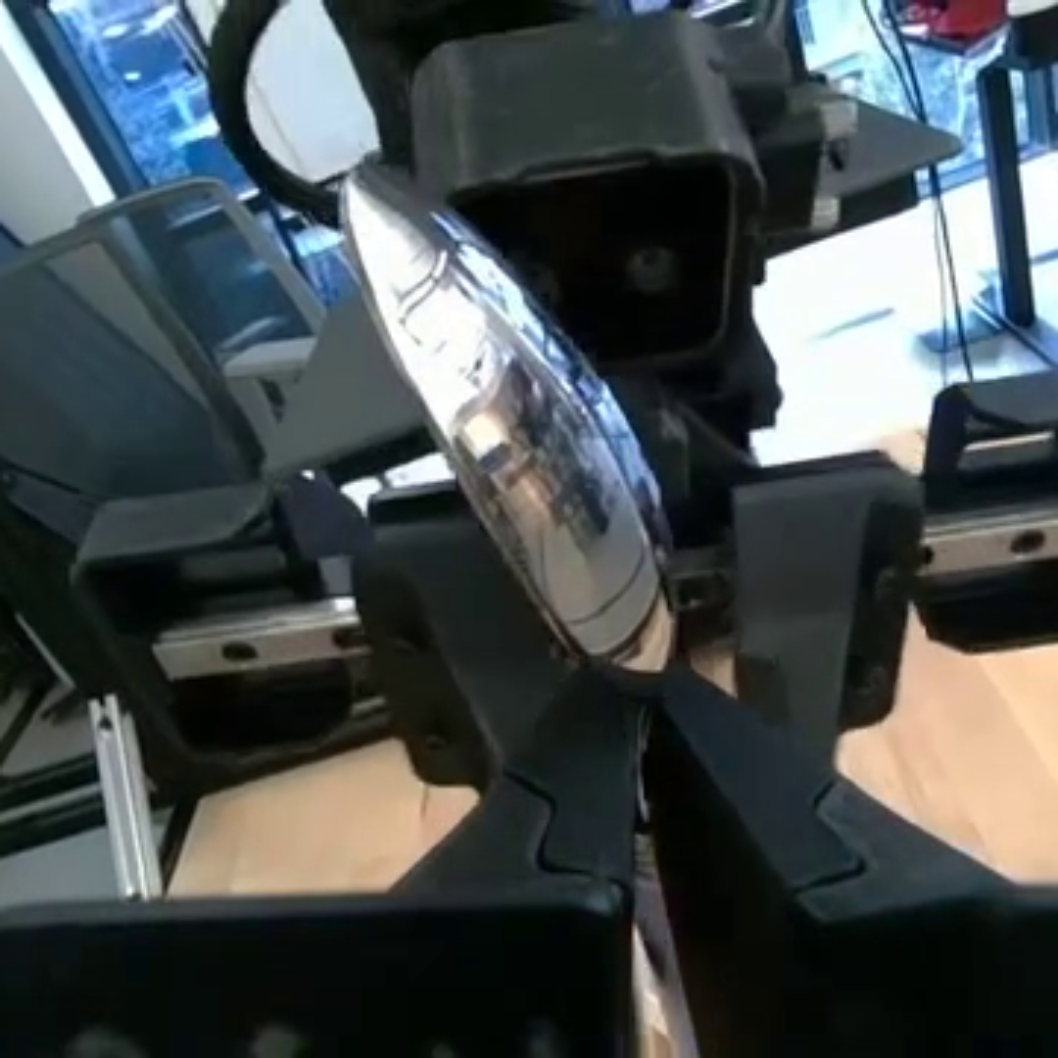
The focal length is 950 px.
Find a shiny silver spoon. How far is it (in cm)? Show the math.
Location: (527, 421)
Opposite edges: (395, 175), (656, 668)
Span in the image = √((656 − 395)² + (668 − 175)²) = 558 px
Real span ≈ 5.7 cm
Distance from the camera = focal length × real span ÷ span in the image = 950 × 5.7 ÷ 558 = 9.7 cm
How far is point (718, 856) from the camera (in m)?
0.07
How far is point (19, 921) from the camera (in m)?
0.03
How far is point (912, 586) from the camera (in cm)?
15.9
